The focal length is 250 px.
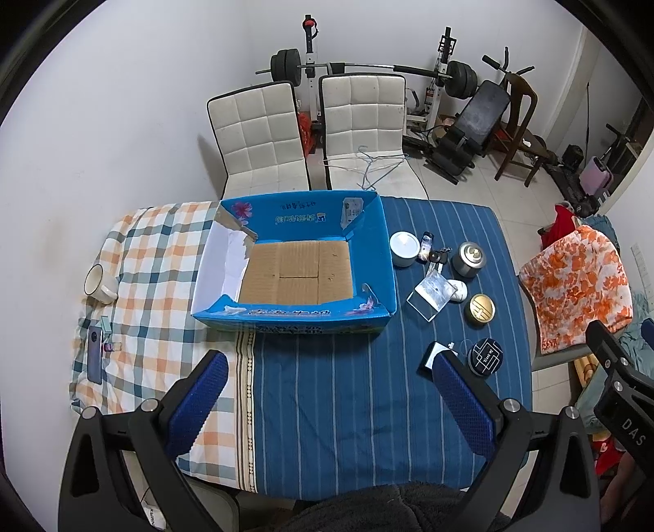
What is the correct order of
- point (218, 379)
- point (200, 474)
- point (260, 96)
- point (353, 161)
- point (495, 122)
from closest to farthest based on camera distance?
1. point (218, 379)
2. point (200, 474)
3. point (260, 96)
4. point (353, 161)
5. point (495, 122)

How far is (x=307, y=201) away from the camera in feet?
1.581

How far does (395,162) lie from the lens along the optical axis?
43.04 inches

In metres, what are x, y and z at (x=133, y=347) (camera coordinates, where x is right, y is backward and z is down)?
(-0.473, -0.450, 0.167)

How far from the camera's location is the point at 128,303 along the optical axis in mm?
498

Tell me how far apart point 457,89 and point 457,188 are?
0.786 m

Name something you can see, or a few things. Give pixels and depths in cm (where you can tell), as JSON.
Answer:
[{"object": "empty blue cardboard box", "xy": [294, 315], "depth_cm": 39.3}, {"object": "phone", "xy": [95, 355]}, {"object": "white mug", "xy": [98, 282]}]

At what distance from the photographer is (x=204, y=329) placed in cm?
47.1

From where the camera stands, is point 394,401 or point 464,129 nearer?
point 394,401

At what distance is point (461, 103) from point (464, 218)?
1.993 metres

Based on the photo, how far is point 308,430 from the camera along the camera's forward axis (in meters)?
0.385

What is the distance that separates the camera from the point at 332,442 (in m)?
0.374

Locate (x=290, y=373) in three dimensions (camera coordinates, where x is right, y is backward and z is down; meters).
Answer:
(-0.072, -0.433, 0.175)

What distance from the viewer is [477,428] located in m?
0.067

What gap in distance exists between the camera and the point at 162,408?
68 millimetres

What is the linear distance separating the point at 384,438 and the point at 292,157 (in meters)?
1.176

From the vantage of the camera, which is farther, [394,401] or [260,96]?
[260,96]

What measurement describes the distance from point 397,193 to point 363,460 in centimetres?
97.1
